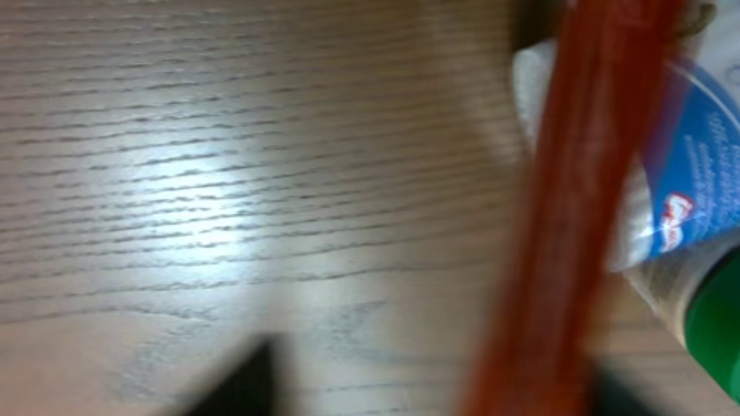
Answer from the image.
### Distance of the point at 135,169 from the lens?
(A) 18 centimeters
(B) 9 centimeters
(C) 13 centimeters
A

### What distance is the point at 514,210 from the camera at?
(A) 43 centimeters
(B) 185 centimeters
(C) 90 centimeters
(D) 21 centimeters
D

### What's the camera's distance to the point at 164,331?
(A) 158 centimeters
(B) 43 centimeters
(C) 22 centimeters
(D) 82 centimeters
C

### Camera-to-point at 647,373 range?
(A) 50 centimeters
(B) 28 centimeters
B

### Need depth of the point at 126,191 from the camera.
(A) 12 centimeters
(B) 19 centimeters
B

